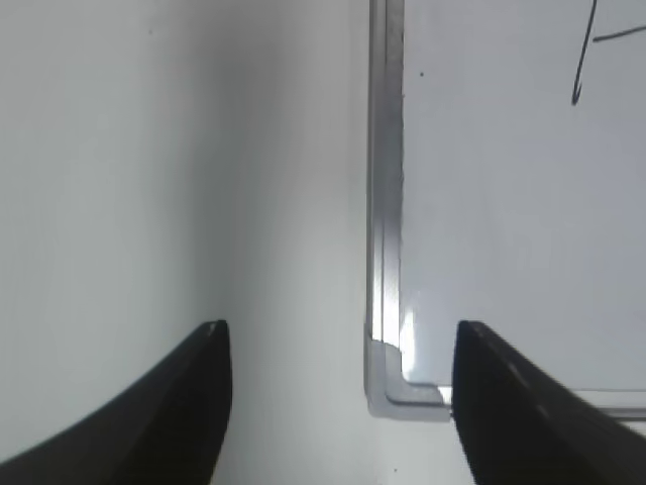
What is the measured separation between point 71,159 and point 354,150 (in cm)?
17.0

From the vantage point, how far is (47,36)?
29.8 cm

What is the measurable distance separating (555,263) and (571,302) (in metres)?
0.025

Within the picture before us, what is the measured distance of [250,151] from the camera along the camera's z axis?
0.299m

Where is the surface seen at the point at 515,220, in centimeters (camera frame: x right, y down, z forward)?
(11.4, -0.3, 29.5)

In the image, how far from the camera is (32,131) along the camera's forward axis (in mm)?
300

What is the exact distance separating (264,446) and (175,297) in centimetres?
10.5

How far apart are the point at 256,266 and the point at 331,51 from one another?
13.6cm

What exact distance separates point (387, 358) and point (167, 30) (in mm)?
234

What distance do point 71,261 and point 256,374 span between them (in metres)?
0.131

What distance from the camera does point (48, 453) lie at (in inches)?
2.70

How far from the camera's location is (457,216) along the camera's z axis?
29.5cm

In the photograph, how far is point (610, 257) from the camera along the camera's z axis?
0.294 metres

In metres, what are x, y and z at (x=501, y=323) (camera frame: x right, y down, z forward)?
(0.106, 0.058, 0.296)

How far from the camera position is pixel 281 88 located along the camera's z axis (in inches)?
11.71

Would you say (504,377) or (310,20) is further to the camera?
(310,20)

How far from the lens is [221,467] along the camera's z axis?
0.303m

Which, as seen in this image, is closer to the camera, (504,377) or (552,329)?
(504,377)

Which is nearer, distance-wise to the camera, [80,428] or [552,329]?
[80,428]

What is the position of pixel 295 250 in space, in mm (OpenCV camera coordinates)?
(-17, 15, 299)

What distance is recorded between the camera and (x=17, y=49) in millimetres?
298
